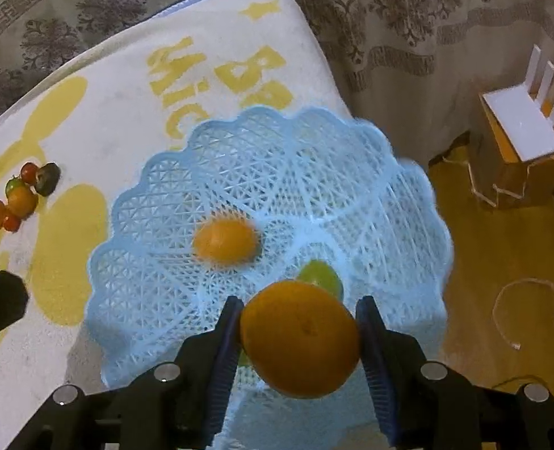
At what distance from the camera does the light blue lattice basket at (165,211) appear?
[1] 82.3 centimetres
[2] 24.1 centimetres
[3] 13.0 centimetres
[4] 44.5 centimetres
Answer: 2
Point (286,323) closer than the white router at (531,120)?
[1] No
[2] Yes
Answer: 2
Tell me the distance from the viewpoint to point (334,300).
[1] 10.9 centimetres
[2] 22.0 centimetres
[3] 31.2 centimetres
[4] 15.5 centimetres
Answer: 1
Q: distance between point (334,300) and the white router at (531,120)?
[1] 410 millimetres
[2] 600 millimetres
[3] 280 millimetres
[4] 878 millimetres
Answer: 4
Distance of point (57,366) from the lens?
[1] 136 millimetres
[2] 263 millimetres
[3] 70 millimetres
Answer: 2
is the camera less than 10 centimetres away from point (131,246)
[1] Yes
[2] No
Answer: 2
